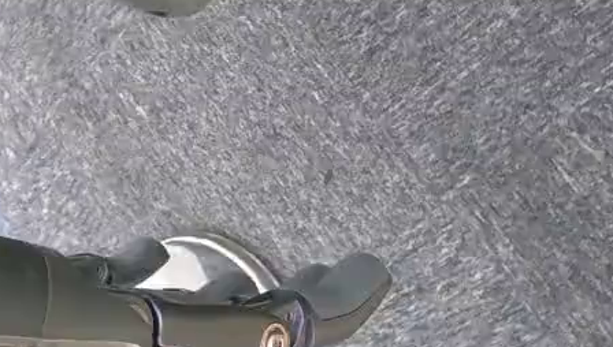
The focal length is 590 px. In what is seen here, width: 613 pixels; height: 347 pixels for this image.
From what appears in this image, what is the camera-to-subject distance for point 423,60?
2.400ft

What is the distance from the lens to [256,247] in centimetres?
87.8

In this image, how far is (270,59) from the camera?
31.82 inches

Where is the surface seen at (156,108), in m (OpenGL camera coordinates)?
(-0.234, 0.101, -0.898)

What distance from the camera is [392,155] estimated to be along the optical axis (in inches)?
30.36

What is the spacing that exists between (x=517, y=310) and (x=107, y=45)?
0.70m

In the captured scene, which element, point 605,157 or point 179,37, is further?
point 179,37

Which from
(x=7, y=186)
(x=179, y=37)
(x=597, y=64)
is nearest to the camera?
(x=597, y=64)

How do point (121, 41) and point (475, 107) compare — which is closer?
point (475, 107)

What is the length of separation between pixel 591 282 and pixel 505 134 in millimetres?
187

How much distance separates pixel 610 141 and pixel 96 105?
28.63 inches

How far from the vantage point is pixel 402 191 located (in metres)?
0.77

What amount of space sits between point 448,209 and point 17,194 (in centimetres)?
77.7

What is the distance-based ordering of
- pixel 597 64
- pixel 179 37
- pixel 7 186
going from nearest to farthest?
pixel 597 64 < pixel 179 37 < pixel 7 186

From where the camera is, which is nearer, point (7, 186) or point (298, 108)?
point (298, 108)

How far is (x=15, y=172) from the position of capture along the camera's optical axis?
3.455 feet

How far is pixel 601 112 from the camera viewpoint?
0.67 m

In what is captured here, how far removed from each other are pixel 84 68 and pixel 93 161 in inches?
6.22

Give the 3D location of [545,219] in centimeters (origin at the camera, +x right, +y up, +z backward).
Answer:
(26.8, -5.0, -71.8)

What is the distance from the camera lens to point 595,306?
716 mm

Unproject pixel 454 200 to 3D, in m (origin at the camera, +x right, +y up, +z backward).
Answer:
(0.177, -0.031, -0.752)

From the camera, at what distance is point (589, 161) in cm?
68.7
